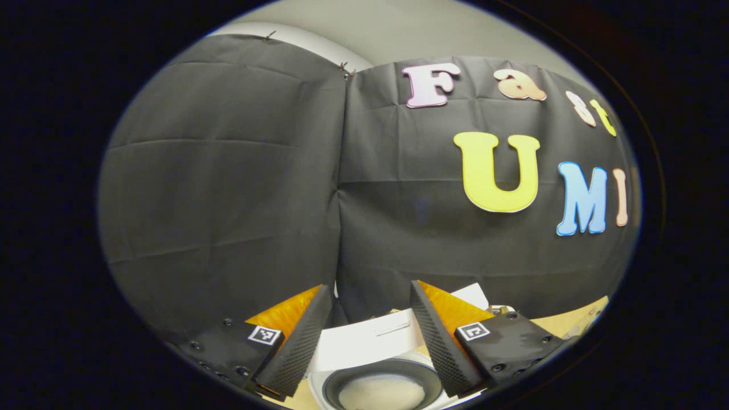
> Give me the range from the camera to the spot at (322, 186). Round it. Say it as you would aloud.
sixty-three centimetres
> Does the spot at (265, 250) or the spot at (390, 287) sit farther from the camera?
the spot at (390, 287)
> What's the depth of the spot at (252, 297) in this frame? Round it. Say it as you would aloud.
forty-four centimetres
> How far away from the viewer does the spot at (373, 241) sit? Round it. Say it as you would aloud.
sixty-two centimetres
> How far into the scene is the spot at (327, 134), counting from the camera? Round it. Say it as you would aloud.
sixty-two centimetres
> If I'm looking through this camera, how far away is the spot at (398, 158)? Round it. Say it as you would aloud.
fifty-six centimetres
> Report the point-to-point distance between the spot at (252, 297) and the spot at (398, 158). Round it. Say it as you would aloud.
seventy-one centimetres
